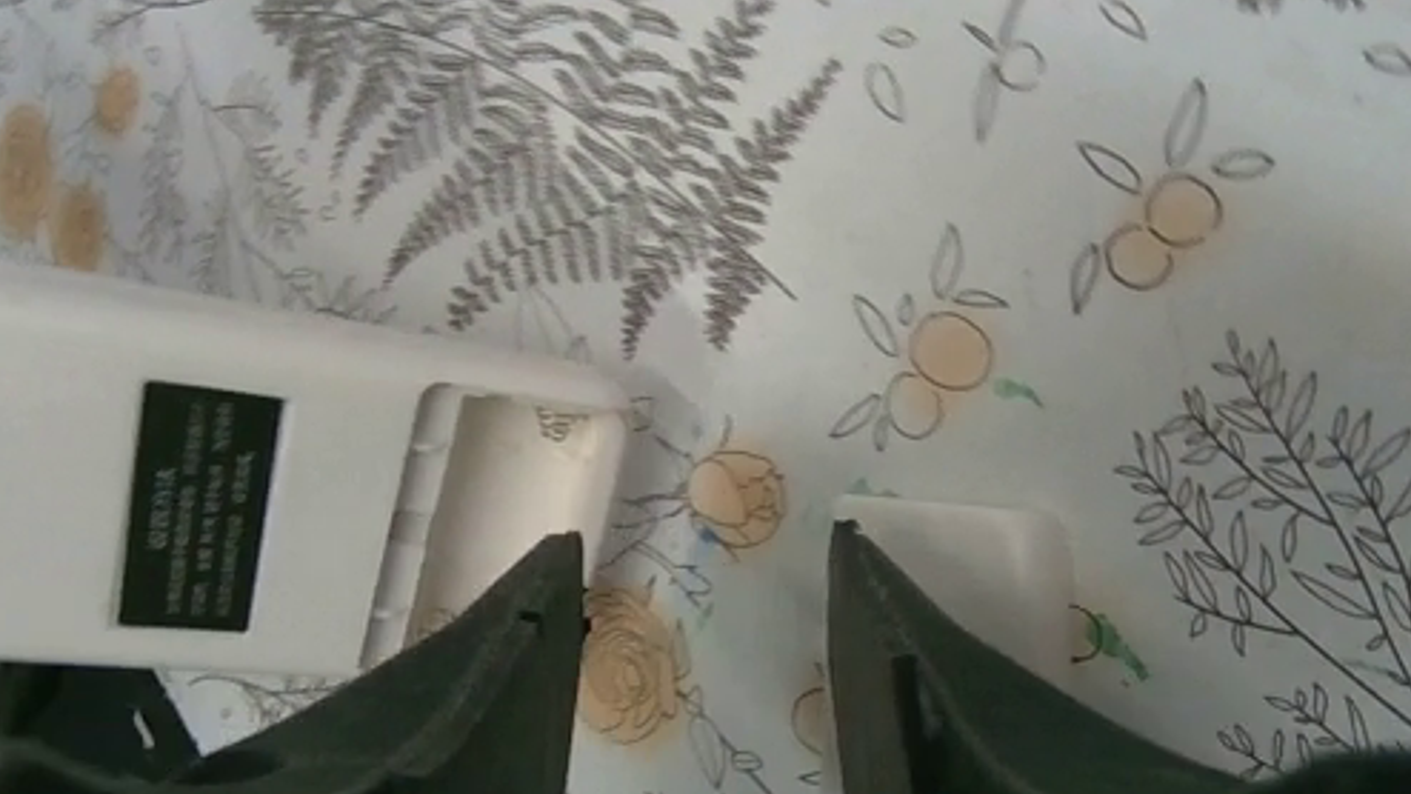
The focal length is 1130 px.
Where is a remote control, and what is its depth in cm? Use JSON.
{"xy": [61, 435], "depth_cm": 13.9}
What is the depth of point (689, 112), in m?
0.19
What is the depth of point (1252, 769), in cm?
14.1
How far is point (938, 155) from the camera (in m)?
0.17
